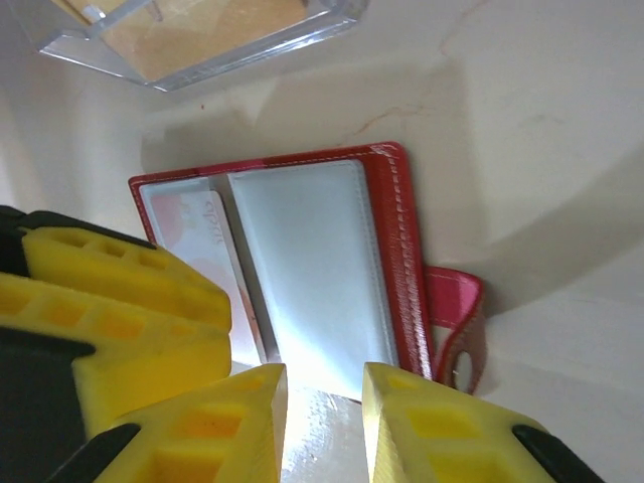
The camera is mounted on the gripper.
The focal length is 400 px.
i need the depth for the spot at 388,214 12.3 centimetres
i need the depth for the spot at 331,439 19.5 centimetres
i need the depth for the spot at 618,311 9.8 centimetres
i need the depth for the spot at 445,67 10.1 centimetres
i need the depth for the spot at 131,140 20.3 centimetres
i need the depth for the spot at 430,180 11.5 centimetres
